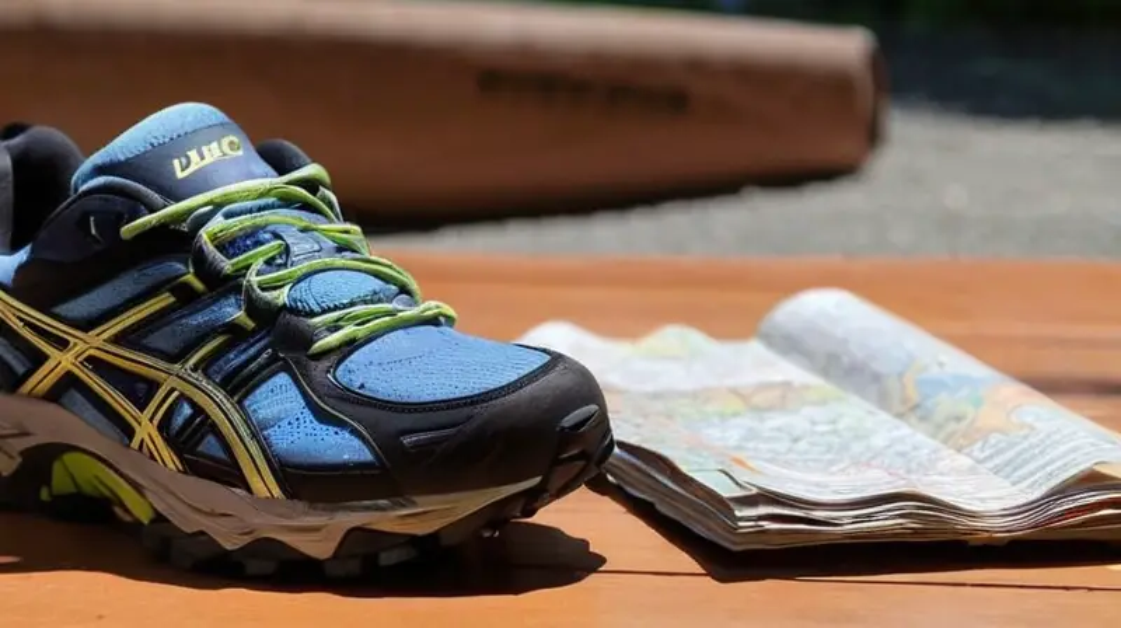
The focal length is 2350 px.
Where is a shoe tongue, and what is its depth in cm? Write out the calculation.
Pixel: (178, 153)
Endpoints: (79, 168), (252, 147)
Size in pixels = √((252 - 79)² + (168 - 147)²) = 174 px
Real size ≈ 5.7 cm
Depth = focal length × real size / size in pixels = 2350 × 5.7 / 174 = 77.0 cm
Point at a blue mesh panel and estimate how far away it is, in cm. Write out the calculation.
Pixel: (433, 366)
Endpoints: (338, 369), (548, 358)
Size in pixels = √((548 - 338)² + (369 - 358)²) = 210 px
Real size ≈ 6.5 cm
Depth = focal length × real size / size in pixels = 2350 × 6.5 / 210 = 72.7 cm
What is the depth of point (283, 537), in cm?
72.1
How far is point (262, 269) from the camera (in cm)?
74.8
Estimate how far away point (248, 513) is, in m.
0.72
